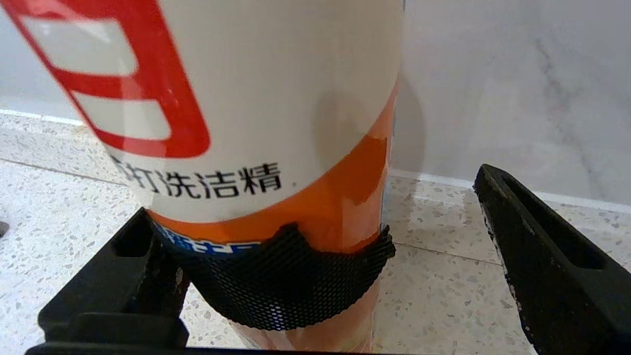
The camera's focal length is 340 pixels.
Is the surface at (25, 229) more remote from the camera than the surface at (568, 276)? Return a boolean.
True
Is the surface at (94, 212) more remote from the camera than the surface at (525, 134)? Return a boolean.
True
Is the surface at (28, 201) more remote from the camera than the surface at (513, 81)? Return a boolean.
True
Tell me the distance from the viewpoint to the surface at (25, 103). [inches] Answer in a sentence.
It's roughly 10.4 inches from the lens.
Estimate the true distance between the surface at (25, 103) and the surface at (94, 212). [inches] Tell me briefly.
Somewhere around 4.3 inches.
